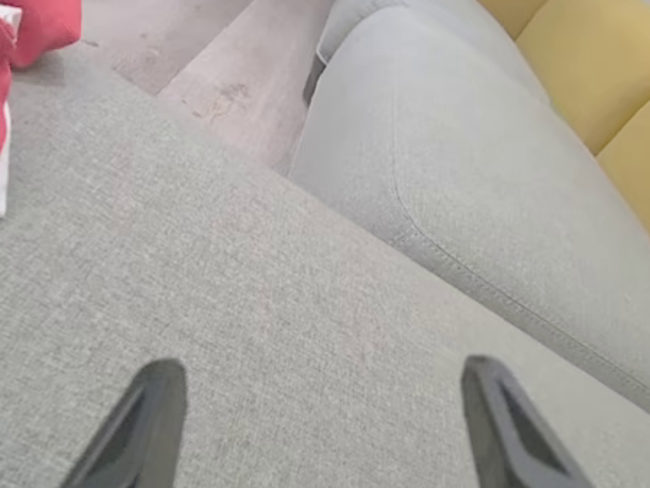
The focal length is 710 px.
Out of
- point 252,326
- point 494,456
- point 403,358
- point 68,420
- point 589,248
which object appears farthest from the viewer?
point 589,248

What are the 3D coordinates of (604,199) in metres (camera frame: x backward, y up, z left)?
(-1.081, 0.066, -0.421)

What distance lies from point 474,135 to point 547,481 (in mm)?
835

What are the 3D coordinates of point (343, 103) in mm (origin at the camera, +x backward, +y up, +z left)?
(-1040, 198, -27)

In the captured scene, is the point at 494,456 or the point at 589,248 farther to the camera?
the point at 589,248

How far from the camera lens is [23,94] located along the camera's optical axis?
1.014 feet

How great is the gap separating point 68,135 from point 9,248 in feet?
0.302

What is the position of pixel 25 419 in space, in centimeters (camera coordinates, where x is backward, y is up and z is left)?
(-17.8, -4.5, 7.7)

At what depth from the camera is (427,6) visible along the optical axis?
5.550 ft

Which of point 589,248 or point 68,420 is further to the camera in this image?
point 589,248

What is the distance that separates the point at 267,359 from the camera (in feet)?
0.828

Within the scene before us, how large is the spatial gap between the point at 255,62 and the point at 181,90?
1.423 feet

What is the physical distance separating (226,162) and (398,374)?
15.3 centimetres

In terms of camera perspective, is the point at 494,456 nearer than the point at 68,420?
Yes

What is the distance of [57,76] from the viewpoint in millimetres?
348

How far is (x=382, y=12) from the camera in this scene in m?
1.514

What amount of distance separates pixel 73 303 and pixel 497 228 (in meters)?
0.504

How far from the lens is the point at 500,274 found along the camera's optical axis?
62.3 centimetres

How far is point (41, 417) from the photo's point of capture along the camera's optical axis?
182 mm

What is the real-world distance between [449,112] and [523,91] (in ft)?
1.866

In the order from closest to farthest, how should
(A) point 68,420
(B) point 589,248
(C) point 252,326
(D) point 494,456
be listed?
(D) point 494,456 → (A) point 68,420 → (C) point 252,326 → (B) point 589,248

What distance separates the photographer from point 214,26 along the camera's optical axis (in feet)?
6.092

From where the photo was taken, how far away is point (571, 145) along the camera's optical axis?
129.8 cm
